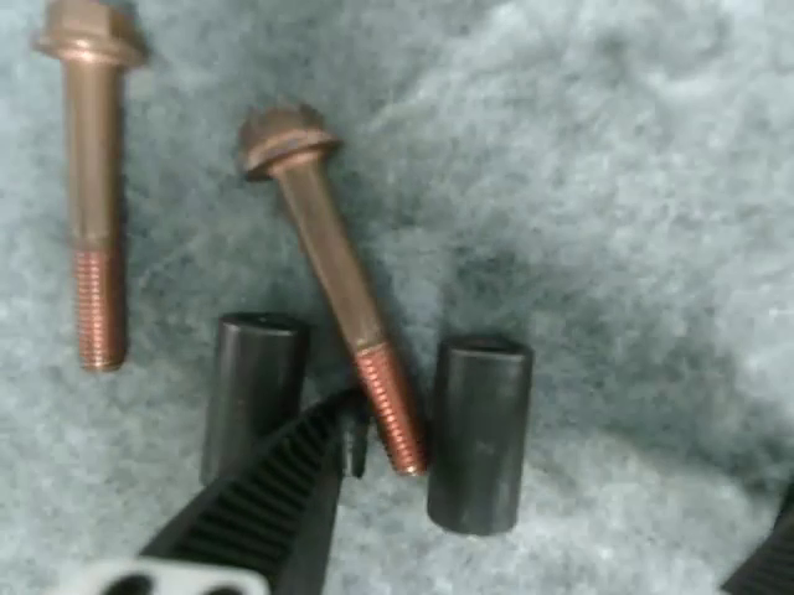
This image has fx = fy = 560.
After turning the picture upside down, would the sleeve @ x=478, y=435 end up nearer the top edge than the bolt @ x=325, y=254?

Yes

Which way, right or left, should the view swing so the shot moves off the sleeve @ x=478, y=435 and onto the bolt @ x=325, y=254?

Left

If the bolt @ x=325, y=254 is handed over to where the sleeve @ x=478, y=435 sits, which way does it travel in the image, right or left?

Right

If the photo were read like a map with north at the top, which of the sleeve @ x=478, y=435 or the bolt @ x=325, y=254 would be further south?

The sleeve

